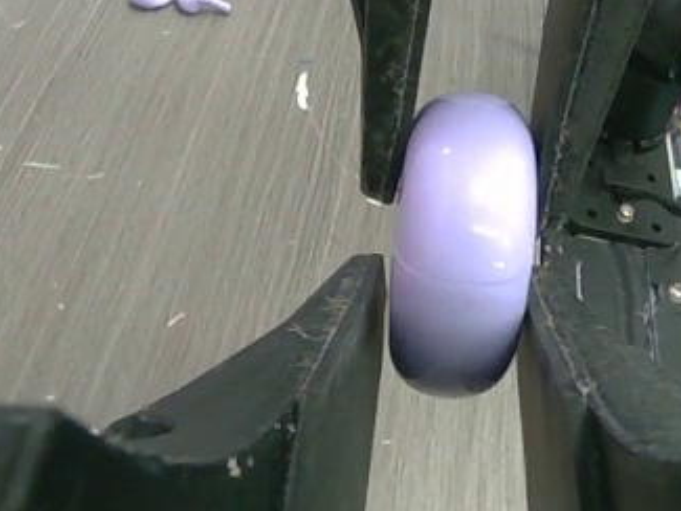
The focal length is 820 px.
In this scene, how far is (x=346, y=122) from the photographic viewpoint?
0.487 m

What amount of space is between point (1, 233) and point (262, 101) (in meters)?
0.158

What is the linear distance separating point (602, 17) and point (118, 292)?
0.324 metres

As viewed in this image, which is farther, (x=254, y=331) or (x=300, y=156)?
(x=300, y=156)

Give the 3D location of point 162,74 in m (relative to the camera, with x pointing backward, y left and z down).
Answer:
(-0.488, 0.102, -0.106)

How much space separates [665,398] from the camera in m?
0.082

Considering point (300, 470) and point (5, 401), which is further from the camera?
point (5, 401)

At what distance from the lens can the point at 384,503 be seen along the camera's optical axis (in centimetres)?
35.9

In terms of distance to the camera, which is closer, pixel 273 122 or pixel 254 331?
pixel 254 331

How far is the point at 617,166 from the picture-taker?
1.576 ft

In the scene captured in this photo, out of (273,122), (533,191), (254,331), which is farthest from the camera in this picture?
(273,122)

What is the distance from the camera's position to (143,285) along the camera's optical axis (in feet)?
1.330

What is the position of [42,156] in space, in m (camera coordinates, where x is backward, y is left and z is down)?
(-0.442, 0.151, -0.052)

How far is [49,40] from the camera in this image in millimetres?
491

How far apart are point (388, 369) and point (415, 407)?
0.88 inches

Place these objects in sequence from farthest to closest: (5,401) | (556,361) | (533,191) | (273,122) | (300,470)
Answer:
(273,122) > (5,401) > (533,191) > (556,361) > (300,470)

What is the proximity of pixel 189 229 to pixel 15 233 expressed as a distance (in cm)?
7.9

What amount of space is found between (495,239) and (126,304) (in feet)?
1.020

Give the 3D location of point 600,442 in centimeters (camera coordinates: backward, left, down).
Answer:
(-6.8, -2.2, 1.6)

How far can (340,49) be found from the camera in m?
0.526

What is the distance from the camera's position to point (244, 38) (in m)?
0.517

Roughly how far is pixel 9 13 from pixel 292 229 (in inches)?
8.71

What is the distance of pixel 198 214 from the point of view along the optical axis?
1.421 ft
